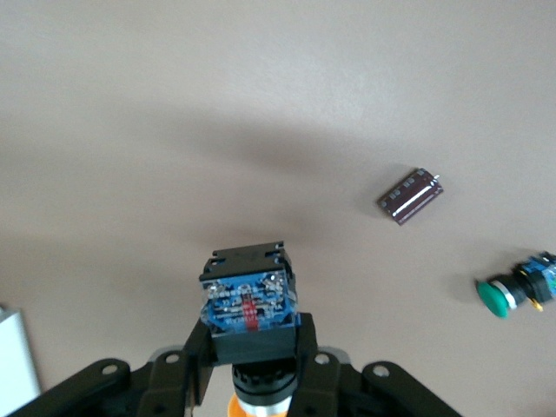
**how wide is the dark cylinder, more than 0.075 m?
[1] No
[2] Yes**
1

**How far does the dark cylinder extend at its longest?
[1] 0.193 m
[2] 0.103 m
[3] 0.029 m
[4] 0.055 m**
4

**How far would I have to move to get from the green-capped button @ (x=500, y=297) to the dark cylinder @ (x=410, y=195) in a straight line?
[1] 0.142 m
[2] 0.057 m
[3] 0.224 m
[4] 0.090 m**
1

